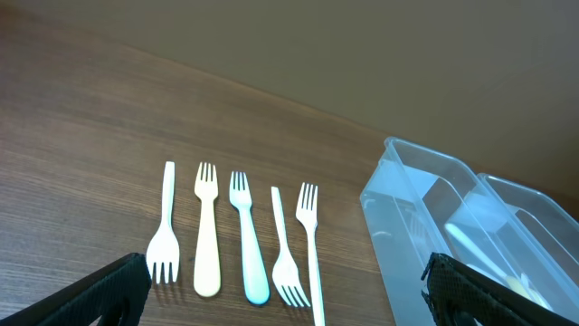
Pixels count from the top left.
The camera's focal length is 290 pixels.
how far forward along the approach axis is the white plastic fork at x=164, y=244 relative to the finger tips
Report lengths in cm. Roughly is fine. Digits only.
13
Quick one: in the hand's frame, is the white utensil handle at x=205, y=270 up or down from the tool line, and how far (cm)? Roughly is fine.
12 down
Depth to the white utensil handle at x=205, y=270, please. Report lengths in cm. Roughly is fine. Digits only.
26
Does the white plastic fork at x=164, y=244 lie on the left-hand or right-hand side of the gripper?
left
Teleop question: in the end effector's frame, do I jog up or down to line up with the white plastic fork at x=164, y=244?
down
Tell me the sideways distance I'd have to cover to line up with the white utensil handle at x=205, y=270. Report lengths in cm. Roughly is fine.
7 left
